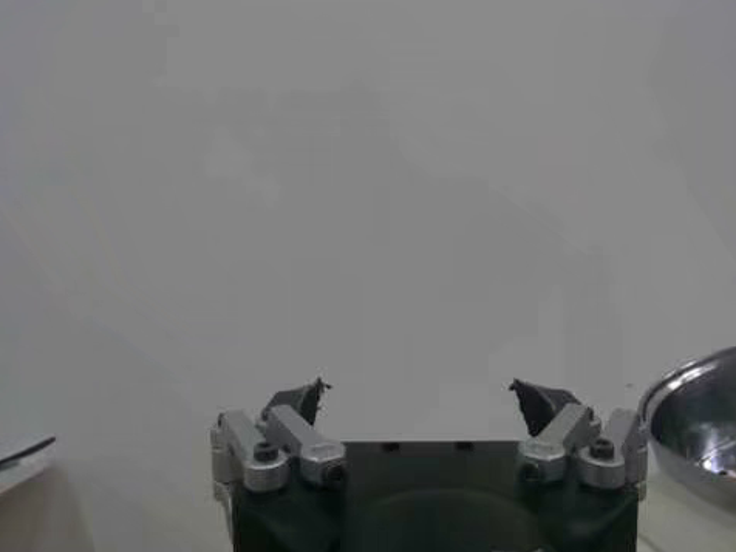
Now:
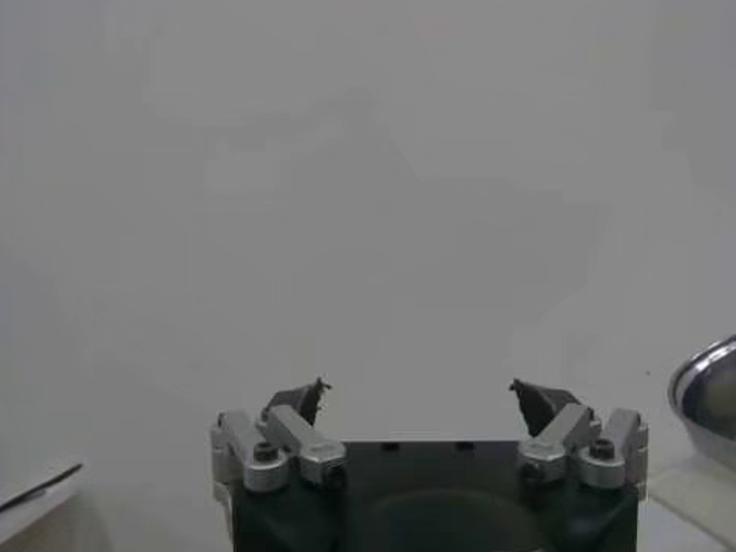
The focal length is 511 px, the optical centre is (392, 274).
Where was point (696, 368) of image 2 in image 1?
[668, 387]
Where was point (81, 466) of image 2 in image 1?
[54, 439]
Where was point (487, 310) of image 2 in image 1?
[472, 311]
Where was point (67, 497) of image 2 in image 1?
[41, 469]
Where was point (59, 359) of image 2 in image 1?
[40, 332]
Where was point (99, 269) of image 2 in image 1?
[86, 244]
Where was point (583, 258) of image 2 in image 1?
[572, 266]
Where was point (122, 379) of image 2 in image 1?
[103, 356]
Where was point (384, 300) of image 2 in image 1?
[370, 295]
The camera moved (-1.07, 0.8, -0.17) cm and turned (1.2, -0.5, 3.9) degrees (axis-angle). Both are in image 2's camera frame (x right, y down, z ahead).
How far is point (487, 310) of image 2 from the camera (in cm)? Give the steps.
Match in image 1: (472, 311)
Lens distortion: small
With the camera's turn undone = (472, 311) rotated by (-1.2, 0.5, -3.9) degrees = (479, 316)
Disparity in x = 479 - 487 = -8 px, too small to triangulate
Depth by eye ≈ 66.4 cm
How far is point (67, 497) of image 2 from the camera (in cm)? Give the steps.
Match in image 1: (41, 469)
Lens distortion: small
With the camera's turn undone = (41, 469) rotated by (-1.2, 0.5, -3.9) degrees = (59, 504)
Disparity in x = 59 - 67 = -8 px, too small to triangulate
Depth by eye ≈ 66.7 cm
